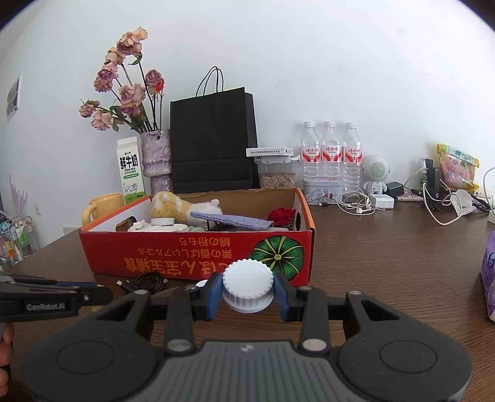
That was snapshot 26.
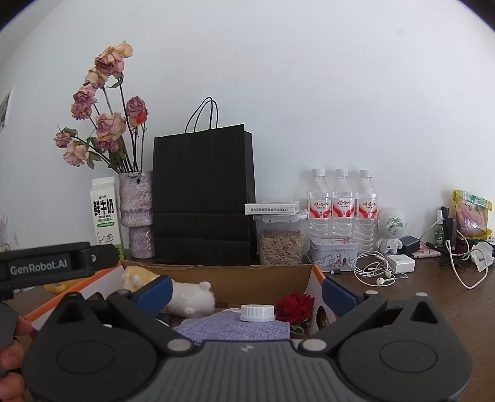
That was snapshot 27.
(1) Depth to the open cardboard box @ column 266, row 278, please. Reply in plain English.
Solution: It's about 33.5 centimeters away.
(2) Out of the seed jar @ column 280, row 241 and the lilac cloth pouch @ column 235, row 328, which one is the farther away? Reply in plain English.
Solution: Looks like the seed jar.
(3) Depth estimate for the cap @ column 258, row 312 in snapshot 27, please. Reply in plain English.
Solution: The depth is 23.5 centimeters.
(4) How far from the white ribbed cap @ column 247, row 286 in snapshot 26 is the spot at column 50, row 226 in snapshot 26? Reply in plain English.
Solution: I get 169.0 centimeters.
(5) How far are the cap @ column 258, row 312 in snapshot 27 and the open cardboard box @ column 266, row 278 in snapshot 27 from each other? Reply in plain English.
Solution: They're about 10.3 centimeters apart.
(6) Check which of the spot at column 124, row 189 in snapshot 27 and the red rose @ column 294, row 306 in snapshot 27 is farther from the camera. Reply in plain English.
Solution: Farther: the spot at column 124, row 189 in snapshot 27
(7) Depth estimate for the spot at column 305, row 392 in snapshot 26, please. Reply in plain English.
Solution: Depth: 3.8 centimeters.
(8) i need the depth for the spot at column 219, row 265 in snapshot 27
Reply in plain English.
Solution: 53.6 centimeters from the camera.
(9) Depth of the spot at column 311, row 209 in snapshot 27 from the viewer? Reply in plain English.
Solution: It's about 54.2 centimeters away.
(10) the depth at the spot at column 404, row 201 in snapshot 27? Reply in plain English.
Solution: About 53.5 centimeters.
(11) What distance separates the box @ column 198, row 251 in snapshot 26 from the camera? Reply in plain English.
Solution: It's about 25.0 centimeters away.
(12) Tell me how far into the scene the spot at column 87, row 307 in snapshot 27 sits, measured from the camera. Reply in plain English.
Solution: The depth is 6.4 centimeters.
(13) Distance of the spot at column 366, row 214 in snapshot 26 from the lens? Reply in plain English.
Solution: The camera is 48.4 centimeters from the spot at column 366, row 214 in snapshot 26.
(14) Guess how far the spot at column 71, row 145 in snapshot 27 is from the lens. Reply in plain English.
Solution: Maybe 44.7 centimeters.
